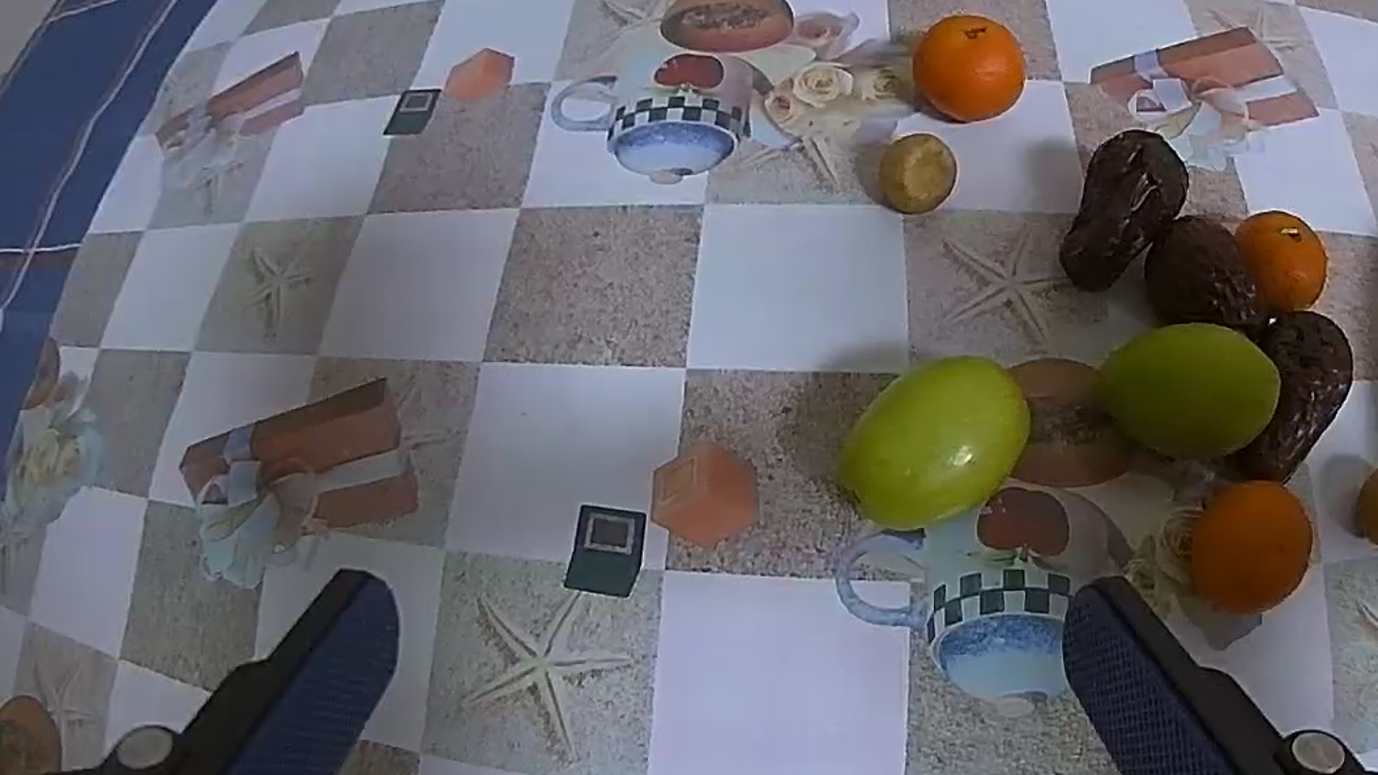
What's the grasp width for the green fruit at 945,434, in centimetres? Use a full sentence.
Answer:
The physical width of the green fruit at 945,434 comes out to 5.1 centimeters.
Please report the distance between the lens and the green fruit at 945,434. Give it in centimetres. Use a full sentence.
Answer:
The distance between the lens and the green fruit at 945,434 is 18.9 centimeters.
